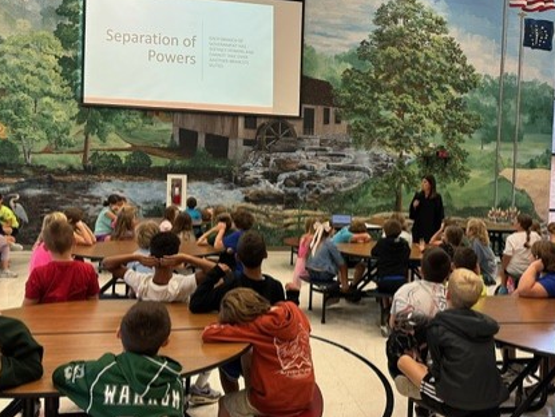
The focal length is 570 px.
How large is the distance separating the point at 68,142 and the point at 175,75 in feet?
7.37

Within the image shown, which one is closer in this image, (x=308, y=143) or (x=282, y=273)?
(x=282, y=273)

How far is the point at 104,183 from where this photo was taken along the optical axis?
35.6 ft

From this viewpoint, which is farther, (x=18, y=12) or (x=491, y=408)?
(x=18, y=12)

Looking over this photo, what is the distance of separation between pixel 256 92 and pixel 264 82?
10.2 inches

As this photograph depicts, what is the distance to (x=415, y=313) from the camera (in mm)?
3316

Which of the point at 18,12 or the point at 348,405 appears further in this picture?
the point at 18,12

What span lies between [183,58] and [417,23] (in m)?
4.78

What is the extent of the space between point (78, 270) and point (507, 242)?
4.51 m

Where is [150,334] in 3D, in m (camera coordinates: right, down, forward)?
(-0.47, 0.47, 2.23)

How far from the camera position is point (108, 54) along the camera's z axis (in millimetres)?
10545

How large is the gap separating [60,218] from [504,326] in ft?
8.84

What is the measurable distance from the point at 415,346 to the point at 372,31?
9.24 metres

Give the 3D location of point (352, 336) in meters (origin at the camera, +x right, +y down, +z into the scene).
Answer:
(0.75, 1.27, 5.69)

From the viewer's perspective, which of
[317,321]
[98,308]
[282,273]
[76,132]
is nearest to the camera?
[98,308]

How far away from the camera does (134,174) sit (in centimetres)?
1087

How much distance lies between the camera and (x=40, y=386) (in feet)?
7.34

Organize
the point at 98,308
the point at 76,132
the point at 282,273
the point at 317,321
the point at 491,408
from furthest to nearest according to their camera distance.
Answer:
the point at 76,132 > the point at 282,273 > the point at 317,321 > the point at 98,308 > the point at 491,408

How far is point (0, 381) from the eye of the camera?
7.13 feet

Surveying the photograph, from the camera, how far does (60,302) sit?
360 cm

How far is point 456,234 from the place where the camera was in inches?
208

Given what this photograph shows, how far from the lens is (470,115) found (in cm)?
1165

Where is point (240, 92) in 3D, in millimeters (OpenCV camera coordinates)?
(-700, -2215, 10950)
